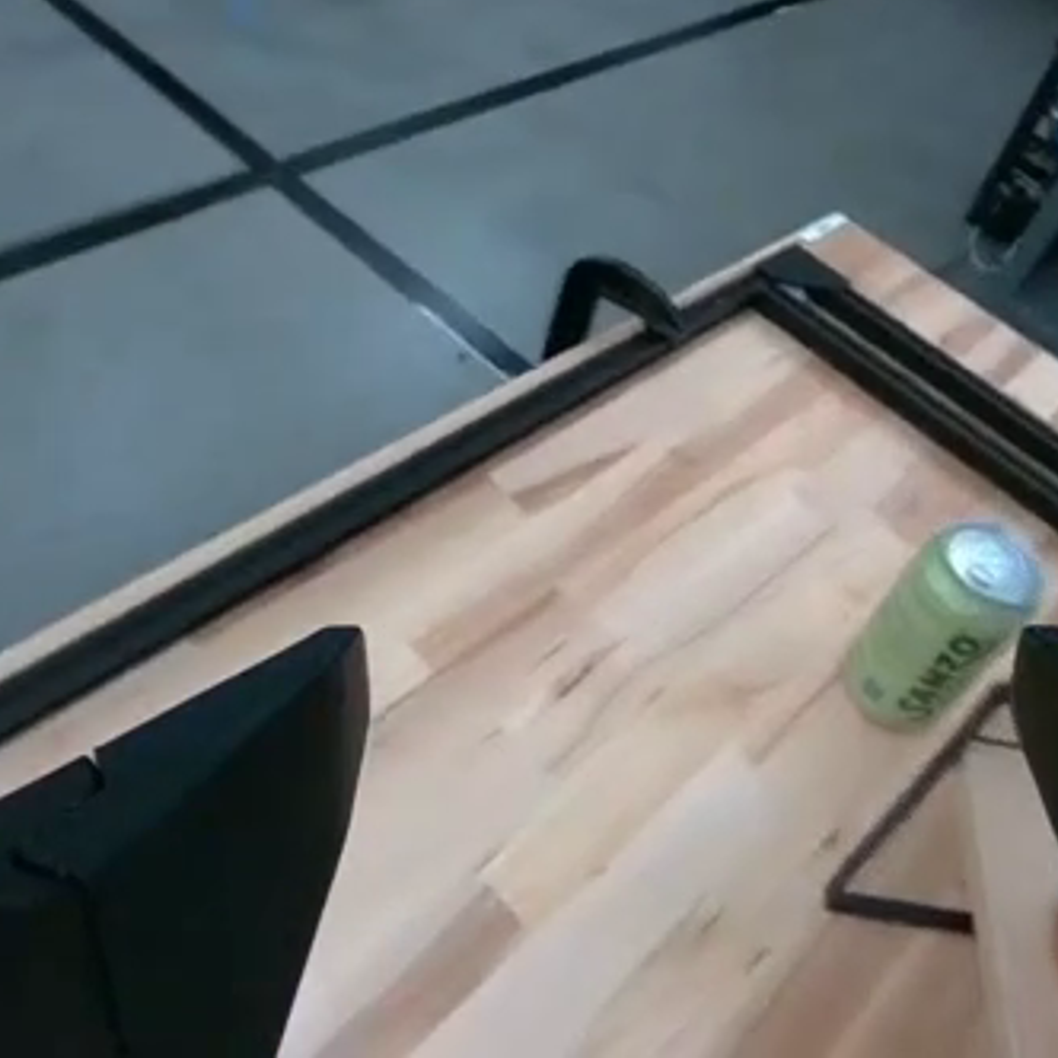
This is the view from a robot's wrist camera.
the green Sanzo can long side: 0.13 m.
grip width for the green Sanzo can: 0.06 m.
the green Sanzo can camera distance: 0.53 m.
